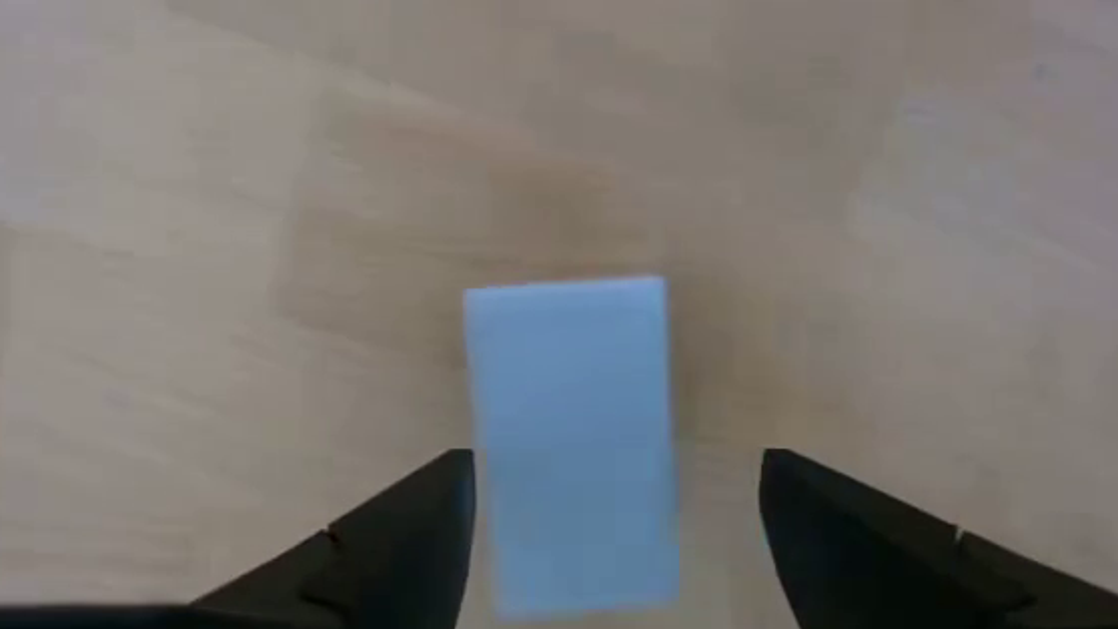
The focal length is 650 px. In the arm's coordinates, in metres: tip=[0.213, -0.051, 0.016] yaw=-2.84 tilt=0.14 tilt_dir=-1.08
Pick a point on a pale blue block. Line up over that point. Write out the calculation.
Pale blue block: at (566, 339)
Going straight down, the gripper lands at: (614, 458)
Error right in the picture ≈ -0.009 m
Error up in the picture ≈ 0.022 m
Picture right, in the arm's axes = (cos(yaw), sin(yaw)) = (cos(-2.84), sin(-2.84)) = (-0.955, -0.297)
Picture up, in the arm's axes = (-sin(yaw), cos(yaw)) = (0.297, -0.955)
Move = error right × picture right + error up × picture up = -0.009 × (-0.955, -0.297) + 0.022 × (0.297, -0.955) = (0.015, -0.018) m
New position = tip + move = (0.213, -0.051) + (0.015, -0.018) = (0.228, -0.069) m
Length of the move = √(0.015² + (-0.018)²) = 0.023 m
Lined up before moving (within 0.02 m)? 0.023 ≥ 0.02, so no
